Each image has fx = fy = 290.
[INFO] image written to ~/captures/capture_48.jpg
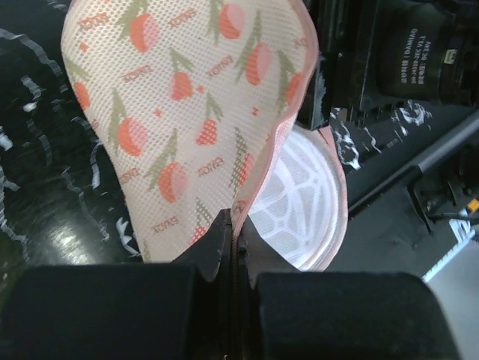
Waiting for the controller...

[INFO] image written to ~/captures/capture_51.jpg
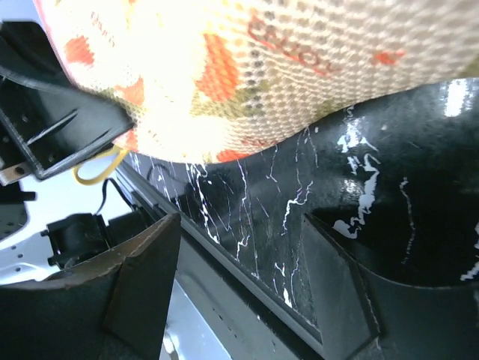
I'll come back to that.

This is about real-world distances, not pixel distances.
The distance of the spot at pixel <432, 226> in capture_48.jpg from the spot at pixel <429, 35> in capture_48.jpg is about 10.8 inches.
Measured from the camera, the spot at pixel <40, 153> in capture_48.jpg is 9.0 inches away.
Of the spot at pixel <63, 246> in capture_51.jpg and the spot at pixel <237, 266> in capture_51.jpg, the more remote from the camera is the spot at pixel <63, 246> in capture_51.jpg.
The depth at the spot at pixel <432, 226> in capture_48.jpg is 14.0 inches.
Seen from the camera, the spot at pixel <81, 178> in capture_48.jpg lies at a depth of 9.3 inches.
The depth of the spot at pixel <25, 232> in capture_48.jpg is 8.8 inches.
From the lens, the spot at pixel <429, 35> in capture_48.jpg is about 6.2 inches away.
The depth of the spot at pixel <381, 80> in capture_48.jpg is 7.3 inches.
